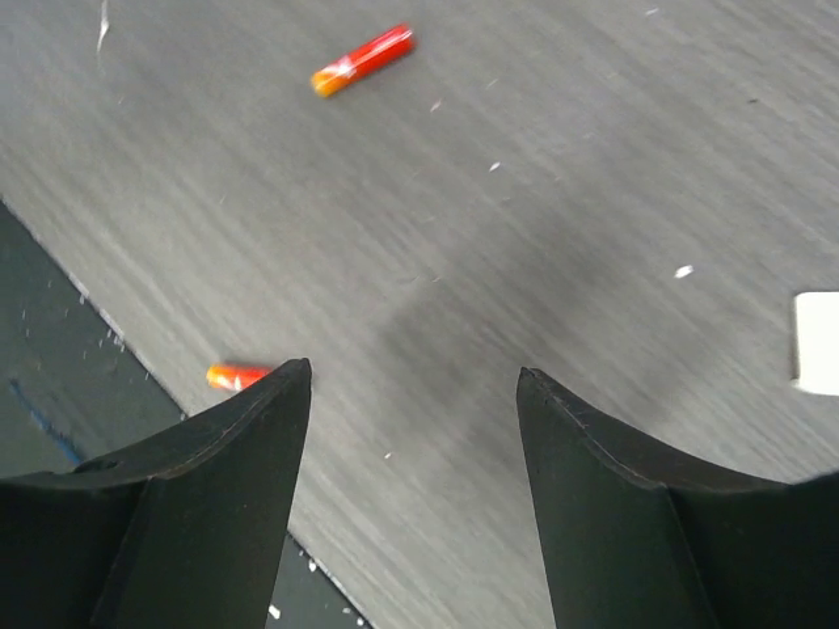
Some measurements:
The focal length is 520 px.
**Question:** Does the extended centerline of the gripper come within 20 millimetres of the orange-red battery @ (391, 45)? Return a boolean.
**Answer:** False

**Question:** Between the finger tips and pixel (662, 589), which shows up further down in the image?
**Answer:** Pixel (662, 589)

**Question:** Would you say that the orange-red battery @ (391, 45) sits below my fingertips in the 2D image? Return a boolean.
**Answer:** False

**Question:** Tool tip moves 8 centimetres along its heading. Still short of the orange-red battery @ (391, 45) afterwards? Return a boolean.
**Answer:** True

